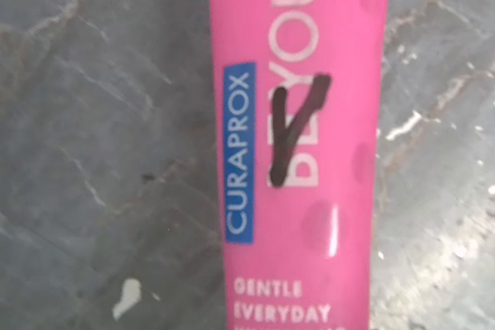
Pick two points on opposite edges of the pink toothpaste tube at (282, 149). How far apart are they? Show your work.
Physical size ≈ 3.1 cm
Opposite edges: (217, 150), (375, 148)
Apparent size = √((375 - 217)² + (150 - 148)²) = 158 px
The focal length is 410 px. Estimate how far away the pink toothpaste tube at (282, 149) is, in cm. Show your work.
Depth = focal length × physical size / apparent size = 410 × 3.1 / 158 = 8.0 cm
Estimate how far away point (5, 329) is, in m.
0.118
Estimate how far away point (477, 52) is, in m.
0.137
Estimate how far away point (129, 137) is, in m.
0.125
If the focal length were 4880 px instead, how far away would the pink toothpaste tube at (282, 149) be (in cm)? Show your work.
Depth = focal length × physical size / apparent size = 4880 × 3.1 / 158 = 95.7 cm
